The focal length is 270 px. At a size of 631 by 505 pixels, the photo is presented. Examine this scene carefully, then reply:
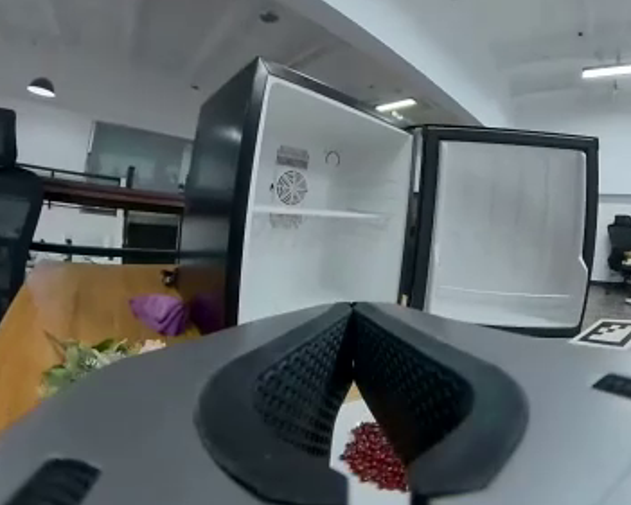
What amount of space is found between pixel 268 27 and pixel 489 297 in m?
3.430

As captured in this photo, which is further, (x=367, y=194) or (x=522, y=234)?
(x=367, y=194)

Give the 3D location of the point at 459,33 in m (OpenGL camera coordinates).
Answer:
(1.544, 2.302, -2.028)

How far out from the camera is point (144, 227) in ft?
12.678

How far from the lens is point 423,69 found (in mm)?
1746

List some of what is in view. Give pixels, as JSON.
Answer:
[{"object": "berry plate", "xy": [378, 457]}]

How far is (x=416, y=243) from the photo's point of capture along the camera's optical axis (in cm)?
57.8

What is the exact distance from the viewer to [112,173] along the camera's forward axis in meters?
3.891

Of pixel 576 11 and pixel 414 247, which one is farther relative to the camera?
pixel 576 11

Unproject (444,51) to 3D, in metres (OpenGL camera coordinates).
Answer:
(1.231, 1.879, -1.924)

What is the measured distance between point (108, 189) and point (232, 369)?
1077mm

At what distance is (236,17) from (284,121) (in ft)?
9.812

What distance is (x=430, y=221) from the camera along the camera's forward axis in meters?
0.553

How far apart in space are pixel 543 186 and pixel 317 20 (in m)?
1.600

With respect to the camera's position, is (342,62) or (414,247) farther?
(342,62)

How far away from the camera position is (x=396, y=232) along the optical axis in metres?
0.611

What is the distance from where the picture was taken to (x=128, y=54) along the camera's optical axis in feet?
9.757

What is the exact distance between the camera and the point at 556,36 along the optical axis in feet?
6.219
